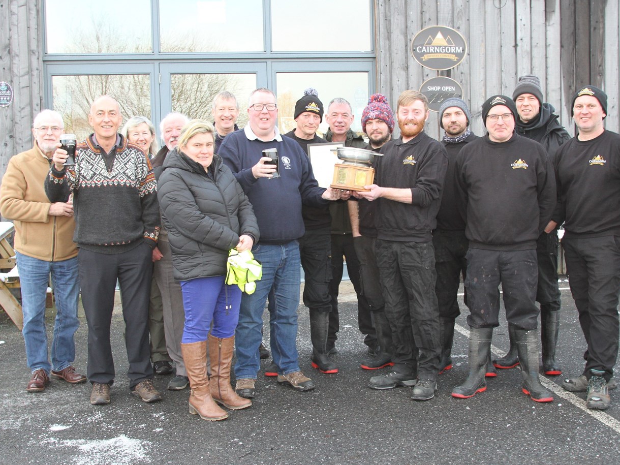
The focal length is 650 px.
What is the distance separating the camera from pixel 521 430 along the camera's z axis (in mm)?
3777

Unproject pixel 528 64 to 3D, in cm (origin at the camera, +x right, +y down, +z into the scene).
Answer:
(287, -221, 839)

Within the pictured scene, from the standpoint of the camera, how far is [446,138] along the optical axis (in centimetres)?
478

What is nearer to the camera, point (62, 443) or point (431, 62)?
point (62, 443)

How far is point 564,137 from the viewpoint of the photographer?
4741mm

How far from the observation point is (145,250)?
4468 mm

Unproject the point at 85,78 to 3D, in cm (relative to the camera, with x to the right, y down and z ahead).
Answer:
(-278, -191, 816)

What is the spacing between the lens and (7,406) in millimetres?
4470

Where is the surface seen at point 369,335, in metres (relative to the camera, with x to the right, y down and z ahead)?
(0.49, 0.85, 5.37)

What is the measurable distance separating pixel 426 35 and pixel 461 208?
4403 mm

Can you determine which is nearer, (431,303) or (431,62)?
(431,303)

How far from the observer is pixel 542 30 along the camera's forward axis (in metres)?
8.38

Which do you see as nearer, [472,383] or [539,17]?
[472,383]

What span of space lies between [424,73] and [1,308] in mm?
5821

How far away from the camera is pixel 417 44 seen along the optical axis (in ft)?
27.1

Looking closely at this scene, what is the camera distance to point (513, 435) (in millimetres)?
3714

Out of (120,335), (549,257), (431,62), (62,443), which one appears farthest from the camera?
(431,62)

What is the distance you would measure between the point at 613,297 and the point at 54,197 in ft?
12.5

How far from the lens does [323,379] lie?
4.85m

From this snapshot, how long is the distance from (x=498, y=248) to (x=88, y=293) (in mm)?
2707

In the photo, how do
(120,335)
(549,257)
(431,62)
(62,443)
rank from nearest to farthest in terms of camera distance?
(62,443), (549,257), (120,335), (431,62)

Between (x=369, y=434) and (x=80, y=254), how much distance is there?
2.21m

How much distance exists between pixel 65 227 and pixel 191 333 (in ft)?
4.32
